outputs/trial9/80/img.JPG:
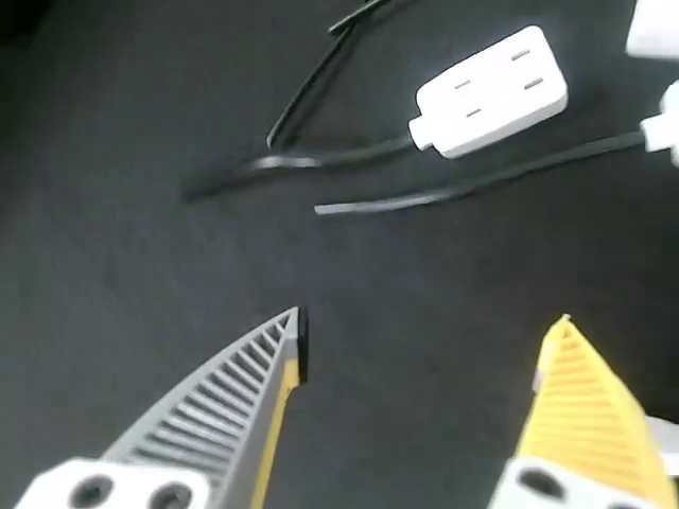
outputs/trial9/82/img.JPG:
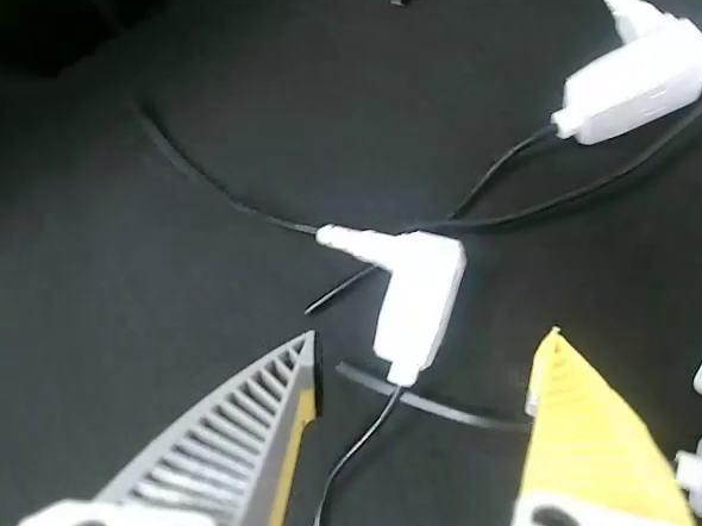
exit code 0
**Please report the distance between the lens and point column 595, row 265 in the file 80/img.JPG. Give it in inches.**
Approximately 7.0 in.

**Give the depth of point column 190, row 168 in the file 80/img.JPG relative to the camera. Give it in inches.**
Approximately 9.7 in.

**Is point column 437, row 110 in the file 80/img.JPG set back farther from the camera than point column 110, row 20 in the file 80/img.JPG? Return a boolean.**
False

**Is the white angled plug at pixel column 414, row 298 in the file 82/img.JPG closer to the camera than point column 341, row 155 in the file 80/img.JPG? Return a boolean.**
True

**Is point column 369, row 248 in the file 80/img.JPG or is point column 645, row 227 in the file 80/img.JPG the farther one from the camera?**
Point column 369, row 248 in the file 80/img.JPG.

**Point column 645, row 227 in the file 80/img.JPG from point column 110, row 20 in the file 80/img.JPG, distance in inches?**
Approximately 11.1 in.

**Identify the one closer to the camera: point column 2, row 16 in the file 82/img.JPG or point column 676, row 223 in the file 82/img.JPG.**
Point column 676, row 223 in the file 82/img.JPG.

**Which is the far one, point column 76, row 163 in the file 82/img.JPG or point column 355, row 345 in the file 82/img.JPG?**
Point column 76, row 163 in the file 82/img.JPG.

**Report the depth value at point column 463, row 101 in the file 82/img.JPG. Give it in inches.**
Approximately 8.9 in.

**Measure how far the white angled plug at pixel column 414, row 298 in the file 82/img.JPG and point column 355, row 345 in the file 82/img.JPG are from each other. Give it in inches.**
Approximately 1.7 in.

